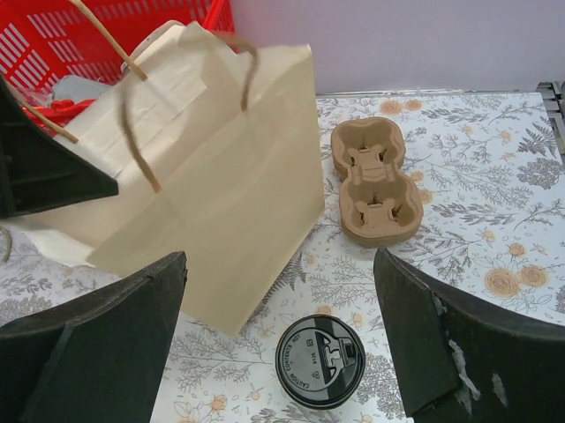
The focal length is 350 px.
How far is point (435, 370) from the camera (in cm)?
9.1
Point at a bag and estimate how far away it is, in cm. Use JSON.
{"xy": [238, 203], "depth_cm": 33.0}
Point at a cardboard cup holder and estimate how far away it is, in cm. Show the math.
Position in the image: (381, 211)
Edges: (342, 186), (409, 177)
Apparent size = sqrt((409 - 342)^2 + (186 - 177)^2) = 68 px
True size ≈ 9.3 cm
Distance from the camera = focal length * true size / apparent size = 350 * 9.3 / 68 = 47.9 cm
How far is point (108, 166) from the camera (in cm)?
28.8
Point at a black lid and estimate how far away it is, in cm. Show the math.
Position in the image: (320, 352)
Edges: (287, 328), (351, 393)
Apparent size = sqrt((351 - 287)^2 + (393 - 328)^2) = 91 px
True size ≈ 8.6 cm
Distance from the camera = focal length * true size / apparent size = 350 * 8.6 / 91 = 33.1 cm
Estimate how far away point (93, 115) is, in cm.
28.6
